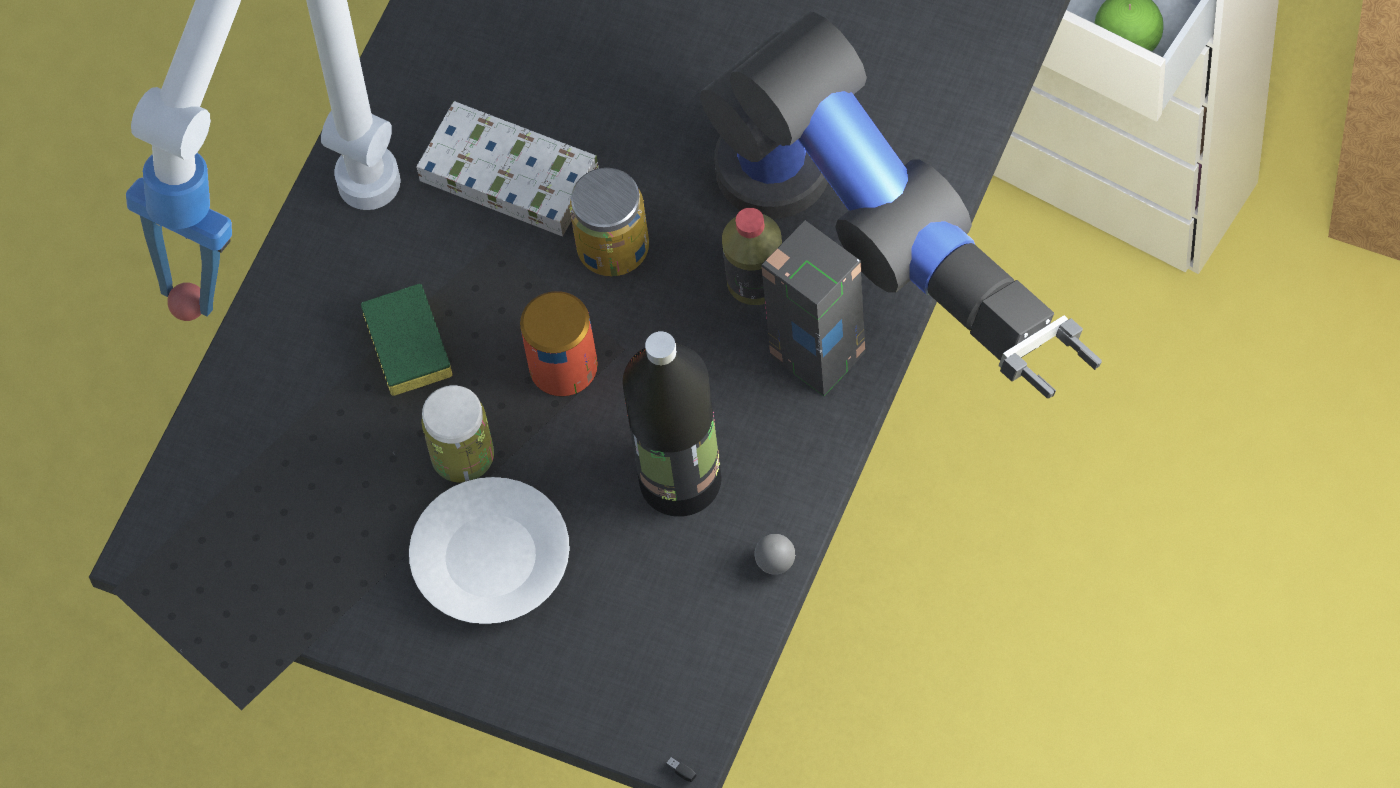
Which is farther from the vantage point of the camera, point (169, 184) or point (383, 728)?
point (383, 728)

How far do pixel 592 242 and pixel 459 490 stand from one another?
30.6 centimetres

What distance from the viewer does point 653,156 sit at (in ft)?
15.48

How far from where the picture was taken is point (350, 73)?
4488 millimetres

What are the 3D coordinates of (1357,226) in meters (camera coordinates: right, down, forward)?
(0.852, -0.217, 5.514)

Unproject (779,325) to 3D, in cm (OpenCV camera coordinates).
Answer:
(8.4, -7.3, 450.6)

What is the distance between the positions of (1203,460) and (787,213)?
3.248 ft

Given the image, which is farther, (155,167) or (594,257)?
(594,257)

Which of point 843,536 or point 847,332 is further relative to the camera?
point 843,536

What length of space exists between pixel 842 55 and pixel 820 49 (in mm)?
24

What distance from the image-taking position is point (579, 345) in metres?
4.50

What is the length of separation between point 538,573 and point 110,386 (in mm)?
1265

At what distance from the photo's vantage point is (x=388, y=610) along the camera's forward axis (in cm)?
448.8

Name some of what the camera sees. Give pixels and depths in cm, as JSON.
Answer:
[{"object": "jar", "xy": [609, 222], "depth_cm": 455.5}]

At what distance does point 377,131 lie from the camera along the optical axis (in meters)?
4.60

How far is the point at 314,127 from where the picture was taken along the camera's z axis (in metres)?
5.74

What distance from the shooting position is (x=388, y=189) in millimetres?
4687

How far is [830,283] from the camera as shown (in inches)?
173.06
